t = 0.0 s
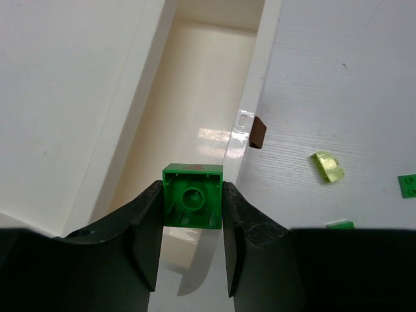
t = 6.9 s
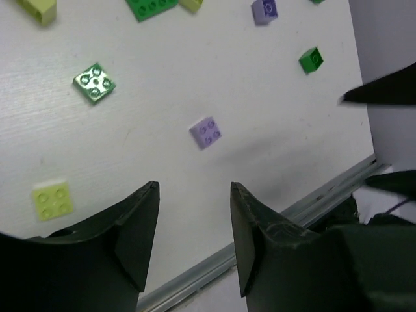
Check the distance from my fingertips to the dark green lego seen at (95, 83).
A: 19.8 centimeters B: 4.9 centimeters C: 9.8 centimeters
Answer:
A
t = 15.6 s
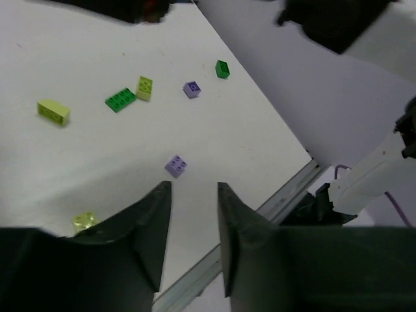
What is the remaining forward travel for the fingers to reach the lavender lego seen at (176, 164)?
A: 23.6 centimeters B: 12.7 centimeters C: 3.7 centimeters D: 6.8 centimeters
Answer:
A
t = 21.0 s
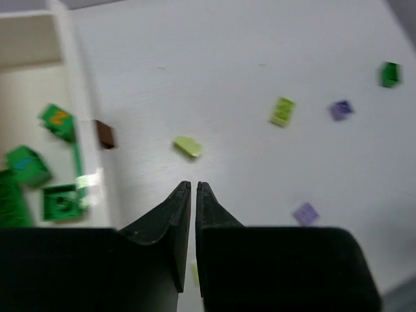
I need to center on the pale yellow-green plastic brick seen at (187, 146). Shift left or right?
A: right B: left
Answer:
B
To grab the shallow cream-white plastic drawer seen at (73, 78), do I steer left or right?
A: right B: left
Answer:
B
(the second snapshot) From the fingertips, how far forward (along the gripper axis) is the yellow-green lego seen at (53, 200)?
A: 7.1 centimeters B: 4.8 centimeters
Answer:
B
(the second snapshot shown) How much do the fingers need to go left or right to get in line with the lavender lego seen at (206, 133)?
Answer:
0.9 centimeters to the right
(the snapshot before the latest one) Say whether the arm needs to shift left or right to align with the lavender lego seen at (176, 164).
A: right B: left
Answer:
B
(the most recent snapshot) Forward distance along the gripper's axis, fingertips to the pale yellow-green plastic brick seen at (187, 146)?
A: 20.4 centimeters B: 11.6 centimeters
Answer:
A
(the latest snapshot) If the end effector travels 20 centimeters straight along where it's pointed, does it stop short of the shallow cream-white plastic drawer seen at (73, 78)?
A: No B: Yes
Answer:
A
